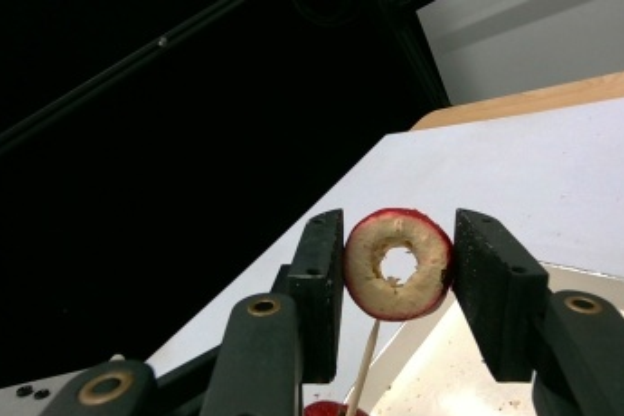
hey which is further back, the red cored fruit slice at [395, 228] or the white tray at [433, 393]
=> The white tray.
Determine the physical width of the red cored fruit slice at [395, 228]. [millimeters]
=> Roughly 23 mm.
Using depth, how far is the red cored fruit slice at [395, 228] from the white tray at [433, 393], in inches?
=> Roughly 6.9 in.
